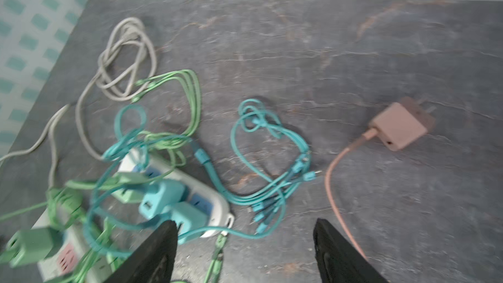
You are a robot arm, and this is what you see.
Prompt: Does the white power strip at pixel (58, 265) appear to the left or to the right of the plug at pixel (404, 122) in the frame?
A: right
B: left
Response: B: left

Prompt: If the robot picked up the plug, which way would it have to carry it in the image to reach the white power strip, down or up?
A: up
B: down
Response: B: down

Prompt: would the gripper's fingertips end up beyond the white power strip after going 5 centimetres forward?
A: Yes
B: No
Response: B: No

